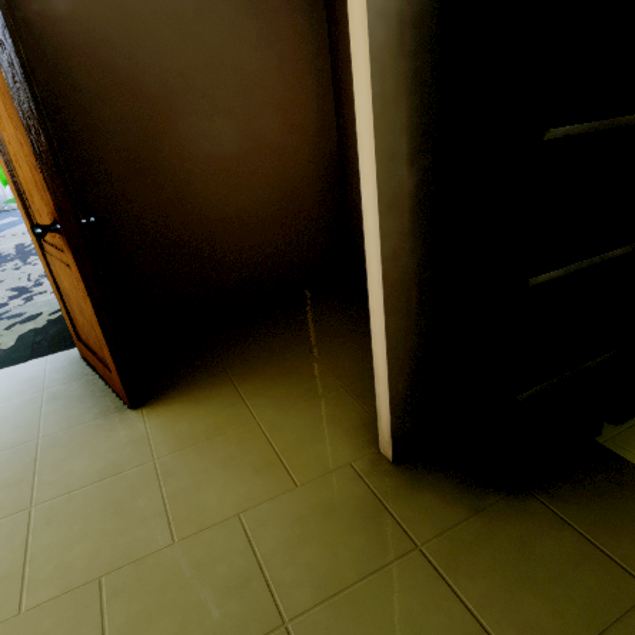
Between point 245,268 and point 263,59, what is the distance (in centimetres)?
142

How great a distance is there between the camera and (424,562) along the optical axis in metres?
1.48

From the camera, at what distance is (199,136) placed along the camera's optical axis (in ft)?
10.3

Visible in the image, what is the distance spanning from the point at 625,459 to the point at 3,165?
3.37m

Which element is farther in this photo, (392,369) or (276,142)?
(276,142)

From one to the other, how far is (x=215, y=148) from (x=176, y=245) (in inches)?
28.1

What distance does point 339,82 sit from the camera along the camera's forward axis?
3290 millimetres

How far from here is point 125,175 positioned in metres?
3.03

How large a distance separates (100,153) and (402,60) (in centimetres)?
226

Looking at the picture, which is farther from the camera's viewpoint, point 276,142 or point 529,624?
point 276,142

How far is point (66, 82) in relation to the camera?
2.76m

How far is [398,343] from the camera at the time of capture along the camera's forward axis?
170 cm

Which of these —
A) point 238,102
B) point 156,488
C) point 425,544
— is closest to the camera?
point 425,544

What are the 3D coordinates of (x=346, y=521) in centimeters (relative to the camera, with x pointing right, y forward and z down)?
(11, 168, 77)

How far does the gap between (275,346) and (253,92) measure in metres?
1.72

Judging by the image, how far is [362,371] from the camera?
261cm

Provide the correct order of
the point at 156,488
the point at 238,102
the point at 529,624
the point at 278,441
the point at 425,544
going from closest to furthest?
the point at 529,624 < the point at 425,544 < the point at 156,488 < the point at 278,441 < the point at 238,102

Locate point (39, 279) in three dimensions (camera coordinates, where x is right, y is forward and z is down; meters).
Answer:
(-3.59, 6.22, -0.47)

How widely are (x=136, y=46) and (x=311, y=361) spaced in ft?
6.95

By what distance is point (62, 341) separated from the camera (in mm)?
3487

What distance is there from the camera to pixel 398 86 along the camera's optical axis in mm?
1355

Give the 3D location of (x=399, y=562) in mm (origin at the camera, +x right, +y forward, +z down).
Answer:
(281, 1495, 831)

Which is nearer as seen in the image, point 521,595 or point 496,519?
point 521,595
